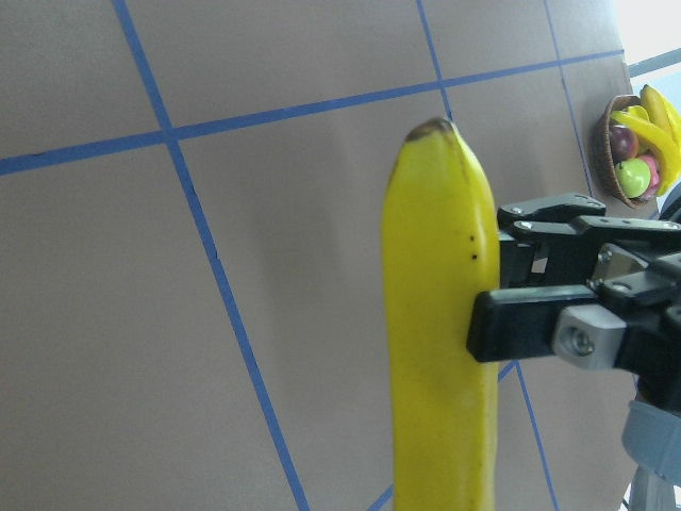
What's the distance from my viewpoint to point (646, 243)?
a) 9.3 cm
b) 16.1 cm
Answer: b
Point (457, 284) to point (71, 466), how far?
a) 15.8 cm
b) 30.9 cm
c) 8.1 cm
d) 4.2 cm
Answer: b
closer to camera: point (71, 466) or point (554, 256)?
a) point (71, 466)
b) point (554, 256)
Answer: b
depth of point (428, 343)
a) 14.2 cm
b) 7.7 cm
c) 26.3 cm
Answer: a
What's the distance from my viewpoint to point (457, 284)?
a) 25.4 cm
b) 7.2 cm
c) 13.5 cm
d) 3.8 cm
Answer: c
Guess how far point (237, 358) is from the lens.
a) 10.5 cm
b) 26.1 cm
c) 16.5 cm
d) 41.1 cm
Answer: d
